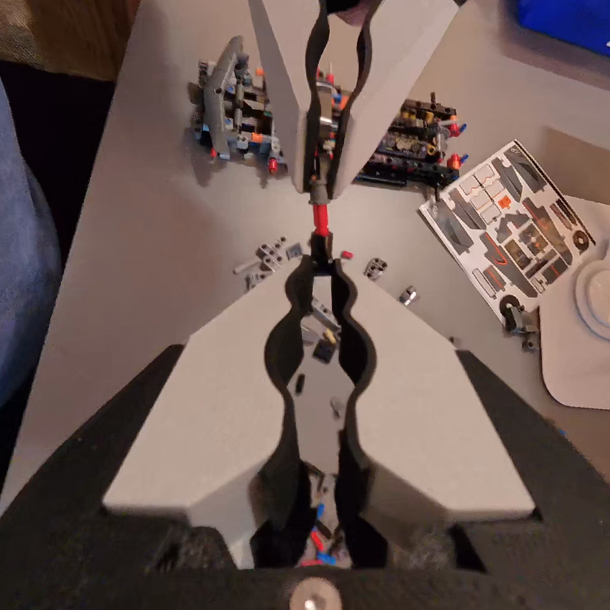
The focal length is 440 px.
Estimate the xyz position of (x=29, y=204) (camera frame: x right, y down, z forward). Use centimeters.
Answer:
(-21.6, -8.0, 35.5)

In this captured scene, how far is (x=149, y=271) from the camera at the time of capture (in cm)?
35.2

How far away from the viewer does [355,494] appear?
0.075m

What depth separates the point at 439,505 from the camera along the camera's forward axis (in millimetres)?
63

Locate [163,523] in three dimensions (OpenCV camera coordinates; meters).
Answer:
(-0.020, 0.030, 0.062)

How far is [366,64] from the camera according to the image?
5.00 inches

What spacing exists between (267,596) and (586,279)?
50.4cm

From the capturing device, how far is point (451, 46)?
0.481m

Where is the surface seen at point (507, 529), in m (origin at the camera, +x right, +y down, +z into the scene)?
(0.028, 0.031, 0.060)

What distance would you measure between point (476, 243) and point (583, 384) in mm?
176

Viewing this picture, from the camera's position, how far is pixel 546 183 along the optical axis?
0.470 metres

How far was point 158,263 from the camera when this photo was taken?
355 millimetres

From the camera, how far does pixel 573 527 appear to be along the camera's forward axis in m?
0.060

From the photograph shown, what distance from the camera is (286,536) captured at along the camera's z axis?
335mm
